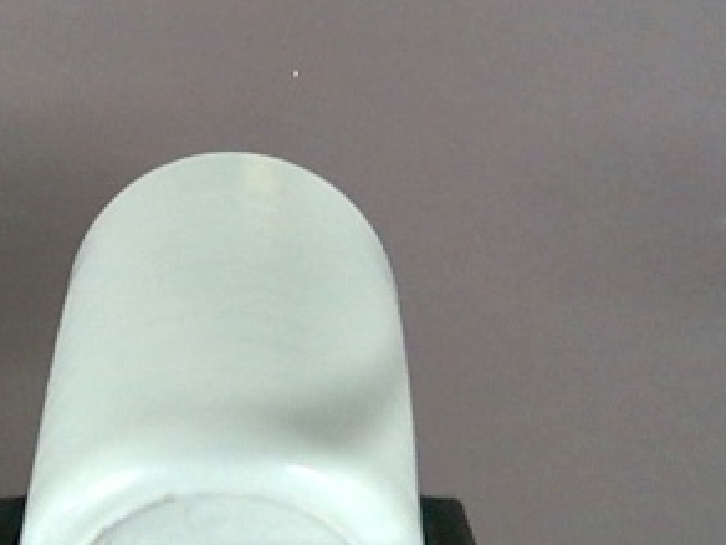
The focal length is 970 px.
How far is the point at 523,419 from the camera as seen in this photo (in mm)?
521

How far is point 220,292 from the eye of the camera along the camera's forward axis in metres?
0.155

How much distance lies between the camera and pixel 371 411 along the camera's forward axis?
0.145 m

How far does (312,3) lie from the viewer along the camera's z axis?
1.395 ft

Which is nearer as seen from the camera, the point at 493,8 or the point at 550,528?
the point at 493,8

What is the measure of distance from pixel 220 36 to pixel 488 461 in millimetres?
266

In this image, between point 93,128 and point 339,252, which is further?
point 93,128

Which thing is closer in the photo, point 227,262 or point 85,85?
point 227,262

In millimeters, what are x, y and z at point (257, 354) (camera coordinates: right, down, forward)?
(-16, 12, 143)

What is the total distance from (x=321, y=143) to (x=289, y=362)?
31.7cm

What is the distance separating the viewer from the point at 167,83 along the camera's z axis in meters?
0.435

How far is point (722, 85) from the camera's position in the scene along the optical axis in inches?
17.94

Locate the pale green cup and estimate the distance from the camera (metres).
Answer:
(227, 454), 0.126 metres

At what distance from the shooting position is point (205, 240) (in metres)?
0.169

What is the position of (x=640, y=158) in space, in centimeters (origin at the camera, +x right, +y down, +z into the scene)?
(13.0, -5.5, 46.7)

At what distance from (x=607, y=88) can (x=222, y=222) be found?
1.049ft

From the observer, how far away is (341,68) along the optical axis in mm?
438

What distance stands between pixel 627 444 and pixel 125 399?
438mm
